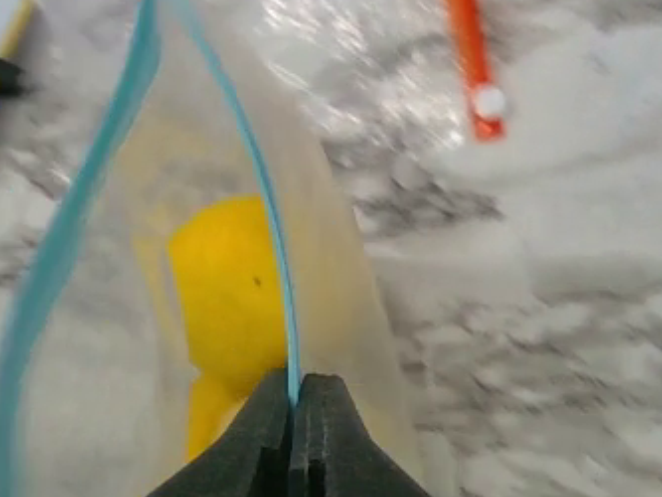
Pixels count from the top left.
Which is the more distant of point (100, 295) and point (48, 54)?
Answer:
Point (48, 54) lies farther out.
Estimate the camera's range to point (265, 98). Report lengths in centimetres.
Answer:
Its depth is about 43.6 cm.
Camera distance of point (173, 394)? Report lengths in centimetres.
Answer:
Roughly 39.5 cm from the viewpoint.
What distance is point (350, 213) from the camera at? Report lengths in centimetres.
Answer:
Approximately 39.1 cm.
Camera-to-point (631, 299) range? Report lengths in centimetres.
Answer:
It's 31.4 cm away.
dist point (173, 394) to point (48, 54)? Report lengths in centimetres.
Answer:
Looks like 29.0 cm.
How far from the camera would you say point (14, 301) is? Report lengths in centimetres.
Answer:
Estimated at 47.3 cm.
